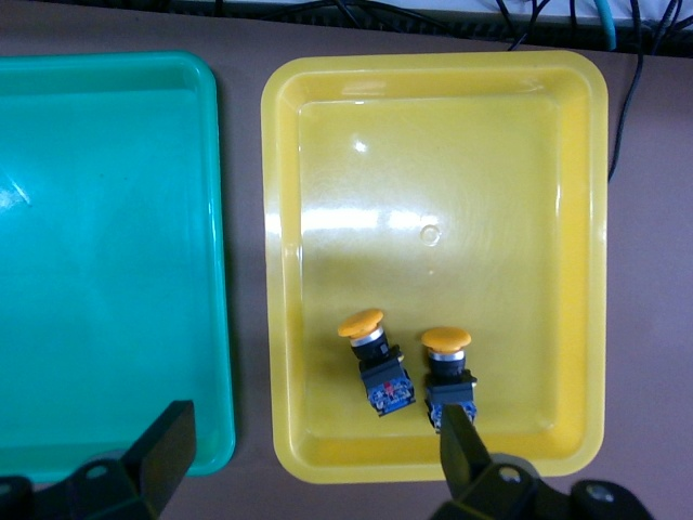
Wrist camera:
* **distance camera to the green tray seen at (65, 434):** 355 mm
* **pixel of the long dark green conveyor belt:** Not in view
